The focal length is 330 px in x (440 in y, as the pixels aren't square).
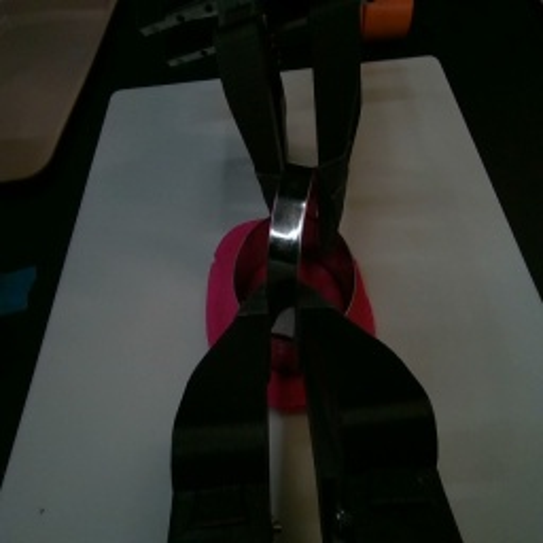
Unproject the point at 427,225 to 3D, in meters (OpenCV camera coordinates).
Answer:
(0.097, -0.022, 0.206)

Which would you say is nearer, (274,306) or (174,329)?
(274,306)

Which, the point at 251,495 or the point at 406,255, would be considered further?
the point at 406,255

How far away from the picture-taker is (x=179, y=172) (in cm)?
23.5

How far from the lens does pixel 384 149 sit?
0.23 metres

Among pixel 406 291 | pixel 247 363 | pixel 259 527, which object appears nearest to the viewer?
pixel 259 527

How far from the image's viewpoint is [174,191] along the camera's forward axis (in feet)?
0.75

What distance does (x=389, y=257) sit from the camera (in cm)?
19.8

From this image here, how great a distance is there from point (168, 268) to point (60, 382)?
7.6 centimetres

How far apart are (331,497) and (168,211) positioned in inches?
6.75

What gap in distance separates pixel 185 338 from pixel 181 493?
0.12m

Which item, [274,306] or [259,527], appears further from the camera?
[274,306]

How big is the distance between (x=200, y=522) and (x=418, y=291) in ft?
0.53

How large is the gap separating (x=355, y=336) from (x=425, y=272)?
0.353ft

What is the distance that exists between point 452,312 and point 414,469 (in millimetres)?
134

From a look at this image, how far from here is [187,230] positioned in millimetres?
217

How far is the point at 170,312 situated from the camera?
196mm

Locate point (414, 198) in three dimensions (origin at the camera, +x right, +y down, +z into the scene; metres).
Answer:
(0.093, -0.036, 0.214)

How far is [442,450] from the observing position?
0.16 metres

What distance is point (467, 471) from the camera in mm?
154

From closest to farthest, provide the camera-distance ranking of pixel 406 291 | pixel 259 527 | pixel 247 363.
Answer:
1. pixel 259 527
2. pixel 247 363
3. pixel 406 291

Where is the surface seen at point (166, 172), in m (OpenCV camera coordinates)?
(-0.075, -0.053, 0.235)

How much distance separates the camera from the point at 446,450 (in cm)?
15.8
